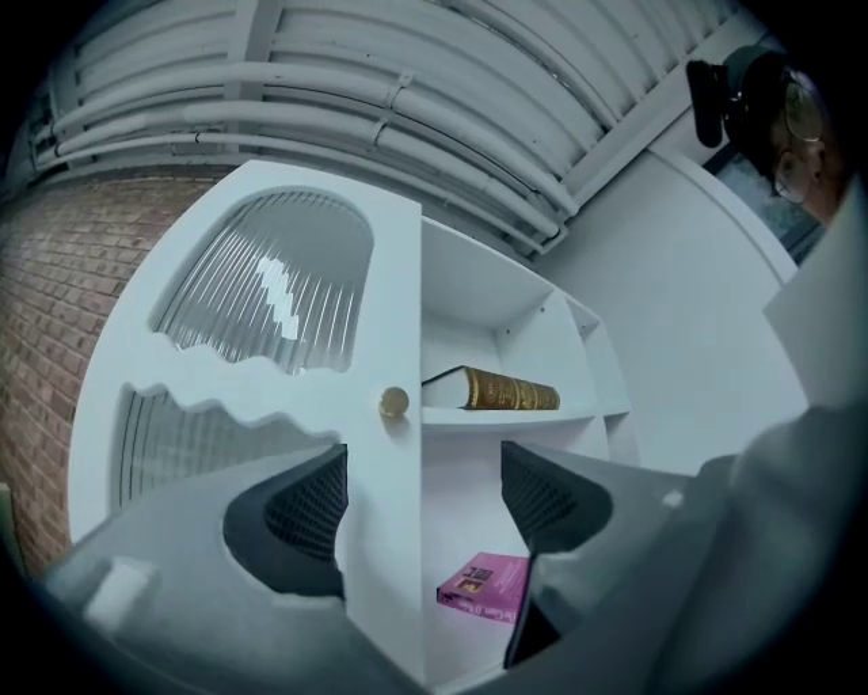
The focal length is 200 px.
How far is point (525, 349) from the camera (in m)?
0.548
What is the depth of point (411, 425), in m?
0.156
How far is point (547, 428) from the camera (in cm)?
42.3
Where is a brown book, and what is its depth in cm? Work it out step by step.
Pixel: (463, 387)
Endpoints: (490, 373), (490, 409)
Apparent size = 409 - 373 = 36 px
Actual size ≈ 4.0 cm
Distance from the camera = focal length · actual size / apparent size = 200 · 4.0 / 36 = 22.2 cm
